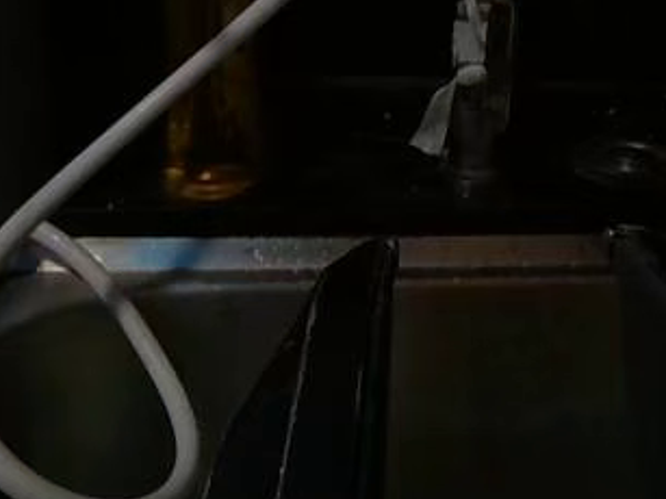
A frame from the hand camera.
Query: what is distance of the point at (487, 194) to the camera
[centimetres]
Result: 50.1cm.
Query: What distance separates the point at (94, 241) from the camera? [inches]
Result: 18.5in.
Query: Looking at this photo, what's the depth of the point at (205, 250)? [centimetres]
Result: 47.5cm.
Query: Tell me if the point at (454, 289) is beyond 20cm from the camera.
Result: Yes.
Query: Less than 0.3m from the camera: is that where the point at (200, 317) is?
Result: No.
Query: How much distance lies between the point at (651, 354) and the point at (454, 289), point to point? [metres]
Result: 0.383m.
